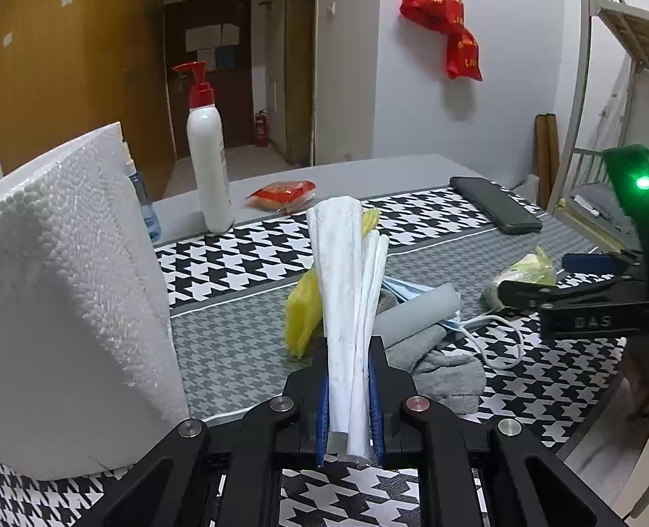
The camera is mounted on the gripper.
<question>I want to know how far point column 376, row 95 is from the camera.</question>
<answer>about 1.20 metres</answer>
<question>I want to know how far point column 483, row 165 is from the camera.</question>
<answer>about 1.64 metres</answer>
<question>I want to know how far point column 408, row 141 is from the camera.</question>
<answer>about 1.38 metres</answer>
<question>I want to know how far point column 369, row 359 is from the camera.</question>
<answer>about 0.11 metres</answer>
